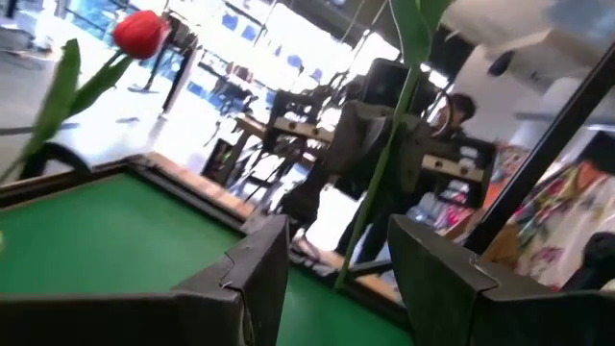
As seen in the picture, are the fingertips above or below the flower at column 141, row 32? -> Below
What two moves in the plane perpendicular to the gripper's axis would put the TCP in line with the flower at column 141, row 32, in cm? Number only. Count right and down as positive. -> (-14.9, -8.0)
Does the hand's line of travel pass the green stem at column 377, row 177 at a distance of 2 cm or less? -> No
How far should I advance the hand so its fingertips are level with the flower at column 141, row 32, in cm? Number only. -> 18.0
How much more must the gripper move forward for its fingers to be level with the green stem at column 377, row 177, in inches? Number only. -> 4.0
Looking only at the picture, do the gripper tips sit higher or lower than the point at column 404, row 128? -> Lower
